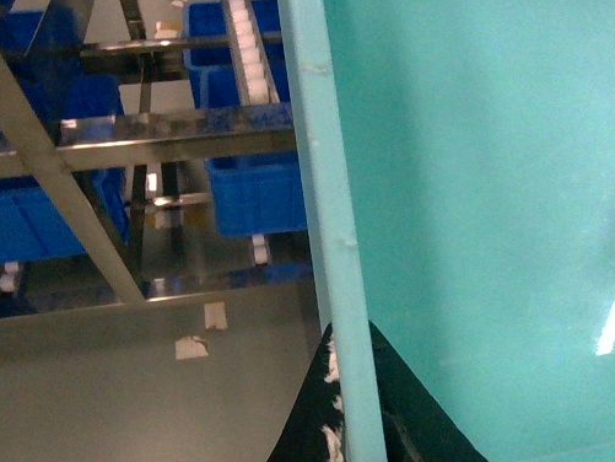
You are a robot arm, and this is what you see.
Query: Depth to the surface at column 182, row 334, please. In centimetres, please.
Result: Its depth is about 99.6 centimetres.
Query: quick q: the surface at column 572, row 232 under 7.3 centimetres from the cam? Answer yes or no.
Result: No.
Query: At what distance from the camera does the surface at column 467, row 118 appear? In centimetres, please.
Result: Roughly 16.7 centimetres from the viewpoint.
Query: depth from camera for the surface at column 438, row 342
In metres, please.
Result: Close to 0.162 metres.
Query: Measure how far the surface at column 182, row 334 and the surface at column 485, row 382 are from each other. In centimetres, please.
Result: They're about 90.6 centimetres apart.
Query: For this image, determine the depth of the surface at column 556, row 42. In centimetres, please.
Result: Close to 16.9 centimetres.
